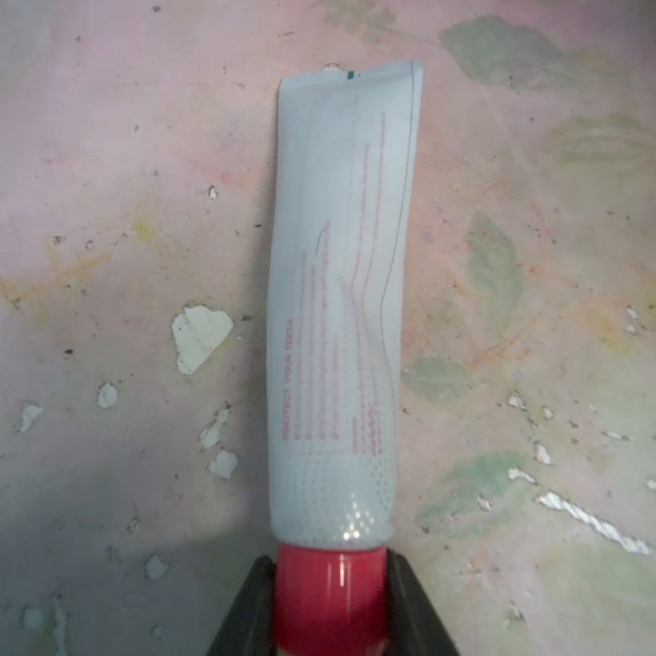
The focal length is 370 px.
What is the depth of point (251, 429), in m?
0.105
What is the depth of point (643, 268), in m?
0.116
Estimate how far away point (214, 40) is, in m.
0.137
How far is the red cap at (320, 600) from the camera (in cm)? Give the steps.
Real span ≈ 2.3 cm
Endpoints: (274, 600), (386, 600)
Apparent span = 386 - 274 = 112 px
Depth = focal length × real span / apparent span = 370 × 2.3 / 112 = 7.6 cm
